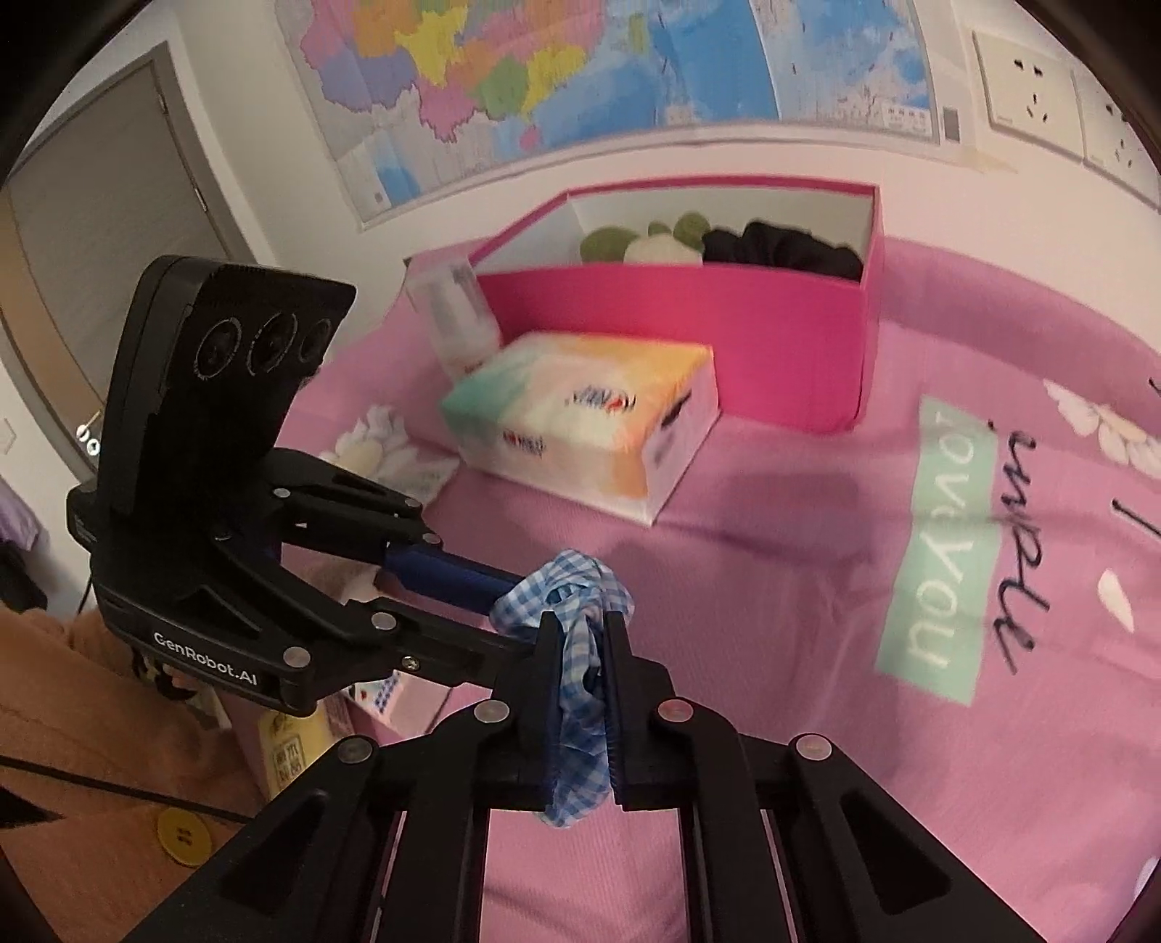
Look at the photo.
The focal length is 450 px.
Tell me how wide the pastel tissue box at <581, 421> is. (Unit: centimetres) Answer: 9.0 cm or so.
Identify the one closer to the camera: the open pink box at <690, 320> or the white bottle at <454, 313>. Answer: The open pink box is closer to the camera.
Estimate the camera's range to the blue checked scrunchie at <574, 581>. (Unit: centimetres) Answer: Its depth is about 14.3 cm.
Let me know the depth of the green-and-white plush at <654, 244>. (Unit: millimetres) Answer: About 301 mm.
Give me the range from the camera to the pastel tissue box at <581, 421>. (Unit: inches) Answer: About 7.6 in from the camera.
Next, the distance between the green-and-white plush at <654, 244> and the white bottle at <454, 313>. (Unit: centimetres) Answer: roughly 16.8 cm
